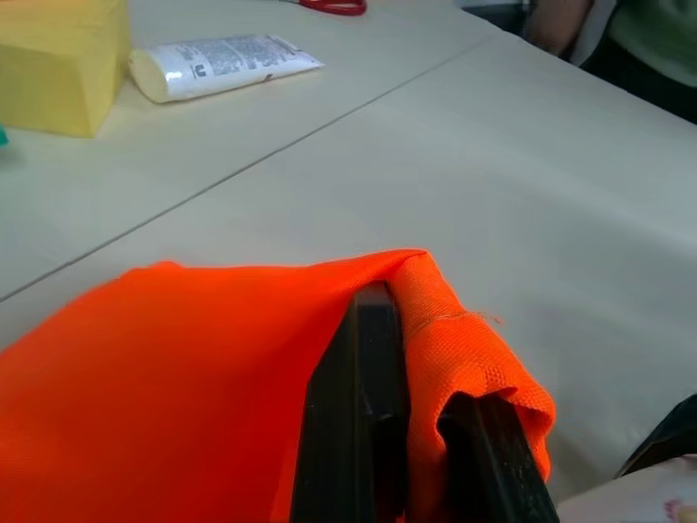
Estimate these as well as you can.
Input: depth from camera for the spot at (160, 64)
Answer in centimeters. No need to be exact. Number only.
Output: 27
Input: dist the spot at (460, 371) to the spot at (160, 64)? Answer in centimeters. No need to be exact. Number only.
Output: 28
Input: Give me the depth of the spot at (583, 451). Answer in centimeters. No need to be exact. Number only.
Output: 18
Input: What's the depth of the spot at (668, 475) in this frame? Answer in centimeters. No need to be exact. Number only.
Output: 12
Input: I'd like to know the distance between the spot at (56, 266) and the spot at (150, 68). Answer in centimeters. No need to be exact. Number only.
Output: 15
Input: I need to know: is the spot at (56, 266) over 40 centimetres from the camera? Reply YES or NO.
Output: NO
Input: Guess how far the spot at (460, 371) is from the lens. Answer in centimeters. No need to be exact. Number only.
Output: 6
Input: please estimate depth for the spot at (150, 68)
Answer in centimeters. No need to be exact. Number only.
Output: 27
